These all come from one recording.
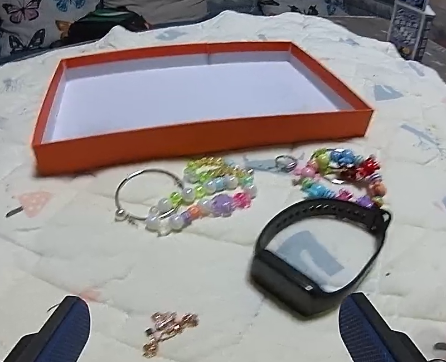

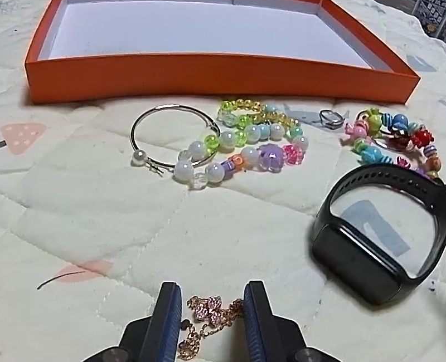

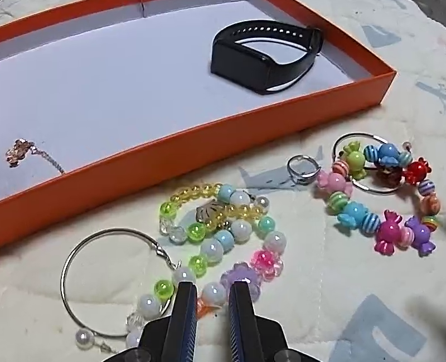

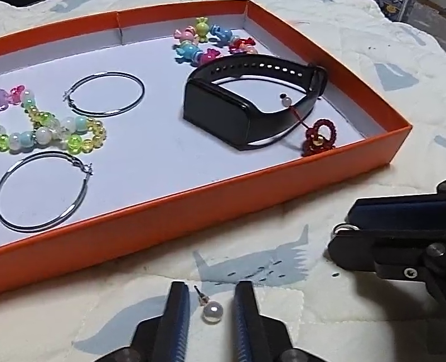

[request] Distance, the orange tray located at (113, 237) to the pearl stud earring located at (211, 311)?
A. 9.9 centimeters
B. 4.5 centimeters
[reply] B
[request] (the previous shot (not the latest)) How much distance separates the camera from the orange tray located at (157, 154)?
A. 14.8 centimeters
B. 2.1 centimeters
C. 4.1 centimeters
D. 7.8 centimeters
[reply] A
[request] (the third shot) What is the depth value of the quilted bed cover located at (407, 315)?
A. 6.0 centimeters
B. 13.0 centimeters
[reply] B
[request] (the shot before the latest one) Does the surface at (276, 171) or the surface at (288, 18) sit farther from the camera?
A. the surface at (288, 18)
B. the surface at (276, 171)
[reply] A
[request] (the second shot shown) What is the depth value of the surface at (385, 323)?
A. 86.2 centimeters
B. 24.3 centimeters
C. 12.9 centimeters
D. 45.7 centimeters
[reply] C
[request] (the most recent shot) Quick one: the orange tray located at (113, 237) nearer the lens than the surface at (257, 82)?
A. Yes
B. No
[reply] A
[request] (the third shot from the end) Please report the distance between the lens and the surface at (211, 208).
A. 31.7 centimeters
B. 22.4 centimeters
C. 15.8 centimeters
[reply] C
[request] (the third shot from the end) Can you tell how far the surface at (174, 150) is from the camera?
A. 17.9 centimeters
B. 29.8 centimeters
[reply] A
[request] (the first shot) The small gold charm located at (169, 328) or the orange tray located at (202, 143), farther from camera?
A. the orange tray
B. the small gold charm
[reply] A
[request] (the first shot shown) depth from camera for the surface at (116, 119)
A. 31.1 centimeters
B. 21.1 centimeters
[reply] A
